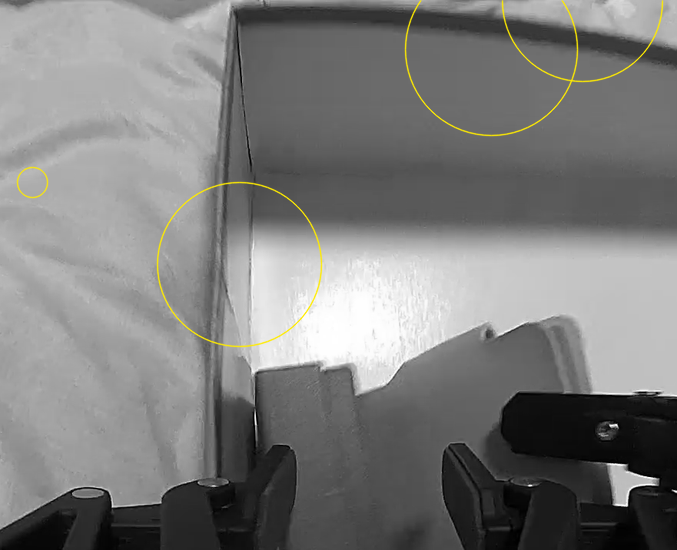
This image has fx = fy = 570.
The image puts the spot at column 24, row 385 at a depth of 5.5 inches.
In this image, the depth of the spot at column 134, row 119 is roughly 9.1 inches.
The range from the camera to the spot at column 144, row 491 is 6.1 inches.
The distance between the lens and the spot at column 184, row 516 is 3.3 inches.
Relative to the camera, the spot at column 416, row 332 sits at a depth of 10.4 inches.
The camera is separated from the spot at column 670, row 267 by 10.8 inches.
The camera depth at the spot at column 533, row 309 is 10.7 inches.
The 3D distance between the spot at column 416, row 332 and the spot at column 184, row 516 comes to 7.5 inches.
